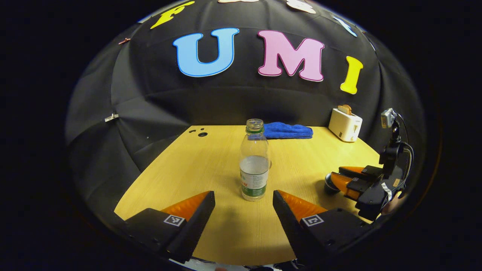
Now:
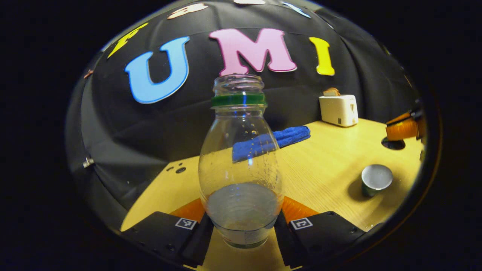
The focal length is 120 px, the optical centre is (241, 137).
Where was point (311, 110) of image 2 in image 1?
[321, 117]
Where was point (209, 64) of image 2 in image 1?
[252, 59]
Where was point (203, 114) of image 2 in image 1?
[237, 95]
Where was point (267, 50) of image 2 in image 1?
[303, 59]
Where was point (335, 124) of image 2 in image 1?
[336, 135]
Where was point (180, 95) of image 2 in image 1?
[221, 77]
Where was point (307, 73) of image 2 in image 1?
[330, 86]
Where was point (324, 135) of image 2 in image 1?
[322, 140]
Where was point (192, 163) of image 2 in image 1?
[213, 130]
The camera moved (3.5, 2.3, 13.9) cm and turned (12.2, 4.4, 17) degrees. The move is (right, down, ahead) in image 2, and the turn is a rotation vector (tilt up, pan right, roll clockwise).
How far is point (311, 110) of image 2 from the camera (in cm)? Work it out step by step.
Same point in image 1: (321, 117)
Lens distortion: too large to triangulate
Depth by eye ~ 56.6 cm
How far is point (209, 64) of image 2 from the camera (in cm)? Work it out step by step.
Same point in image 1: (252, 59)
Lens distortion: too large to triangulate
Depth by eye ~ 39.0 cm
